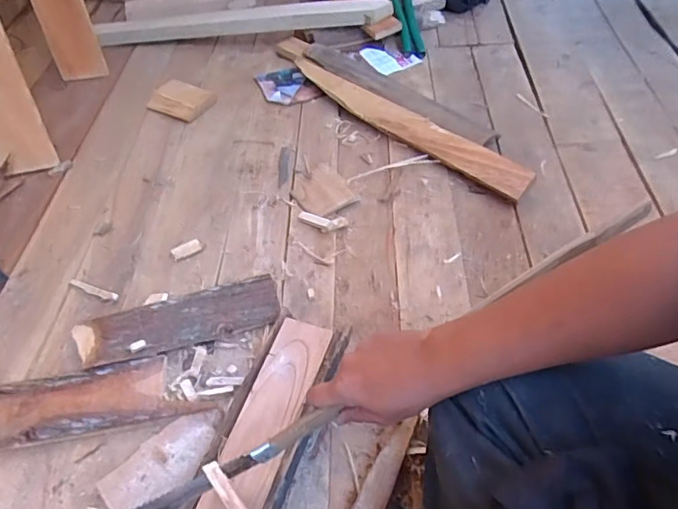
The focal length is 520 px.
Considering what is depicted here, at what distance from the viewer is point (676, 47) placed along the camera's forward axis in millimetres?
998

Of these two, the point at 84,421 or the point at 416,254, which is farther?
the point at 416,254

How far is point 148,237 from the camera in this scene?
795 millimetres

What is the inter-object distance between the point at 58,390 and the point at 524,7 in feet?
3.880

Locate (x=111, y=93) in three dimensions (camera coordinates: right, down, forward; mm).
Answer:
(-486, -344, 1114)

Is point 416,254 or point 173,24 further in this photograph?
point 173,24

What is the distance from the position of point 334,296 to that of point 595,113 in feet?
1.882

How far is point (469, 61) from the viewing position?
3.476 feet

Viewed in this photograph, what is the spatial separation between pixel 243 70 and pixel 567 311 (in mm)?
954

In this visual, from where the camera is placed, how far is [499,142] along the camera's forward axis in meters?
0.862

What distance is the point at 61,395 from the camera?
60.2 cm

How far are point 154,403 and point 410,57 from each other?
823mm

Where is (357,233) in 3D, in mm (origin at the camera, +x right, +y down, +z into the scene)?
(28, -31, 775)

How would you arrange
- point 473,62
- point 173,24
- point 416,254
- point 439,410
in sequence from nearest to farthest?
1. point 439,410
2. point 416,254
3. point 473,62
4. point 173,24

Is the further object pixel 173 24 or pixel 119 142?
pixel 173 24

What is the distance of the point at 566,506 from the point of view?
0.333m

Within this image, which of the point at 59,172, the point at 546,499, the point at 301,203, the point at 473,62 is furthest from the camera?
the point at 473,62

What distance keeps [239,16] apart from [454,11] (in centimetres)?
47.7

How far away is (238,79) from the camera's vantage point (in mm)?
1092

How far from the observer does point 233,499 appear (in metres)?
0.428

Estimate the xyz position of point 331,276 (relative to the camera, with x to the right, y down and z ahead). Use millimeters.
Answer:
(-11, 30, 722)

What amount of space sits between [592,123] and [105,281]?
818 mm

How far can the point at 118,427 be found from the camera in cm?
58.2
